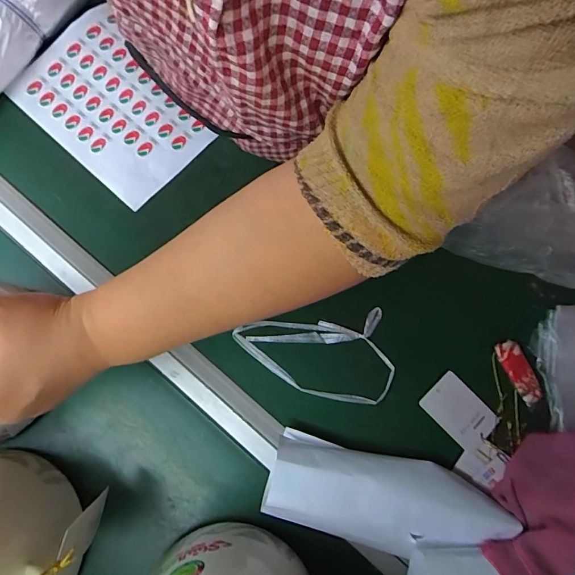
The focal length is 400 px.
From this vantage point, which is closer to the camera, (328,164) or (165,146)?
(328,164)

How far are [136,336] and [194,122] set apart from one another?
318 mm

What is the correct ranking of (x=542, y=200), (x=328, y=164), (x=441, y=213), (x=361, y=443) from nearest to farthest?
(x=441, y=213) → (x=328, y=164) → (x=542, y=200) → (x=361, y=443)

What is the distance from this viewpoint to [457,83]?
0.167 metres

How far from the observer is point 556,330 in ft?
1.411

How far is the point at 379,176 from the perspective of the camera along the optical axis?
0.215 m

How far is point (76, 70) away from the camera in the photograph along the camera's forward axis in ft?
1.591

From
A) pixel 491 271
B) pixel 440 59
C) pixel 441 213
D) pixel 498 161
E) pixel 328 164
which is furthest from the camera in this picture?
pixel 491 271

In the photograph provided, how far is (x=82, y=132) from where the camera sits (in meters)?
0.471

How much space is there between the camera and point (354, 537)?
1.184 feet

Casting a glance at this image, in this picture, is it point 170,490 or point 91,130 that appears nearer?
point 170,490

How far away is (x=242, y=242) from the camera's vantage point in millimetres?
242

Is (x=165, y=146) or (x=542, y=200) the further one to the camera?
(x=165, y=146)

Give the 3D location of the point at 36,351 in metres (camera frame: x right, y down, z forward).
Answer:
(-0.148, 0.038, 0.235)

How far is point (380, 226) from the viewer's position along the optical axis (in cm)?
22.3

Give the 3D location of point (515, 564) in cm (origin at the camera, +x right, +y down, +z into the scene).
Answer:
(19.5, 23.7, 34.1)

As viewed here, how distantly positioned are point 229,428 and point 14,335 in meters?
0.229

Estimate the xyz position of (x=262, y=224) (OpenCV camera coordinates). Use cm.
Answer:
(-1.5, -3.8, 24.1)

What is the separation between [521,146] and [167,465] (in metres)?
0.402

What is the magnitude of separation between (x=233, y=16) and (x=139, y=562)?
0.443m

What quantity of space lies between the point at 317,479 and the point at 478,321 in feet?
0.840

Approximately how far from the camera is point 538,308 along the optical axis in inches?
17.42

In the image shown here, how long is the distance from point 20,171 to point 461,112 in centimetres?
48.0
